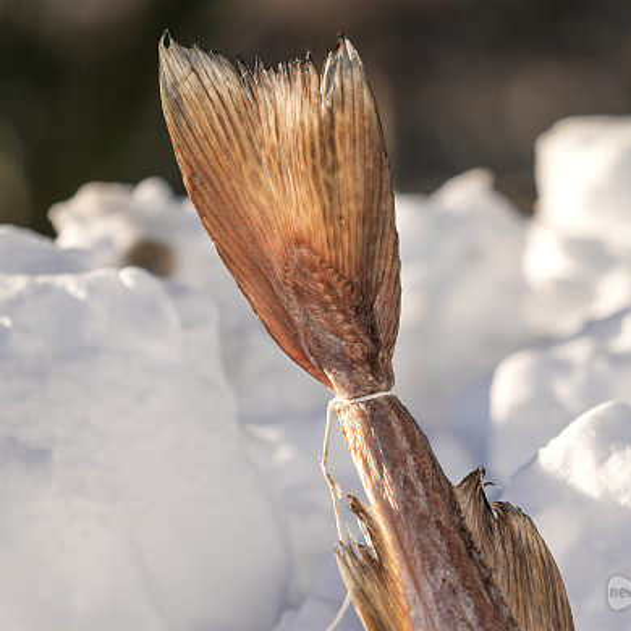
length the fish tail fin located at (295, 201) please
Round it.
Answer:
0.12 m or so.
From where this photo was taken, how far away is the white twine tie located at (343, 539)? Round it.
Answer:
Approximately 0.61 m.
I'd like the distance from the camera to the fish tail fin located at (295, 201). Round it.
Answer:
Estimated at 0.56 m.
